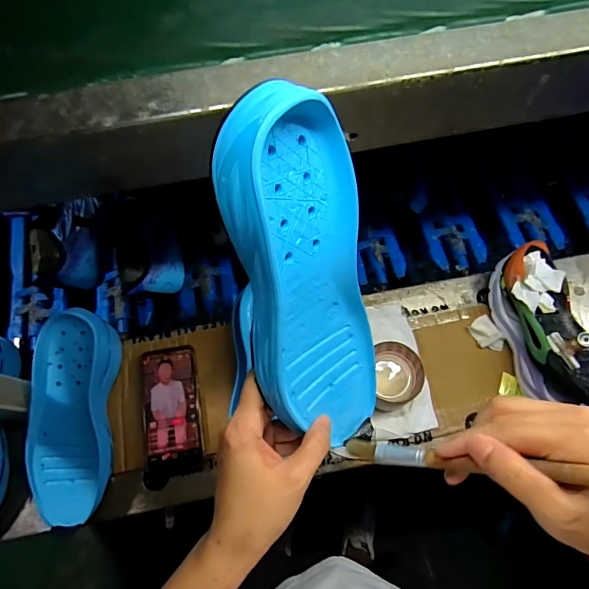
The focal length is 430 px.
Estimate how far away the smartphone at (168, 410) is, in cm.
58.6
